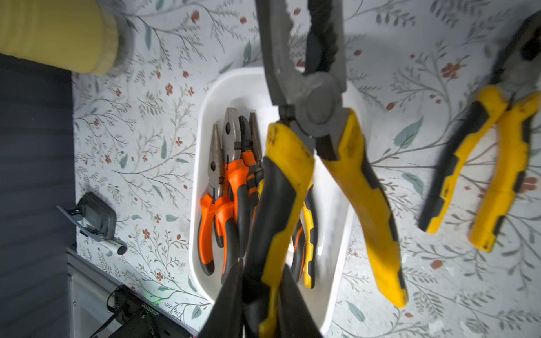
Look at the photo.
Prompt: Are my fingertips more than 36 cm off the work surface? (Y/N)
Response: N

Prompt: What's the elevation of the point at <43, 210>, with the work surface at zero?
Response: Its height is 4.3 cm.

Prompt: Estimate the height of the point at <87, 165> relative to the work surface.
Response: It's 0.0 cm up.

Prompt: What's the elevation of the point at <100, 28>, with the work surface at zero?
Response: Its height is 5.7 cm.

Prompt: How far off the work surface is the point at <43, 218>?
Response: Its height is 4.3 cm.

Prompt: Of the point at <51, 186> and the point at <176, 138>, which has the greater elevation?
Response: The point at <51, 186> is higher.

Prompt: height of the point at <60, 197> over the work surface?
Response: Its height is 1.5 cm.

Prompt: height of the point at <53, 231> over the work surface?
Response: It's 2.7 cm up.

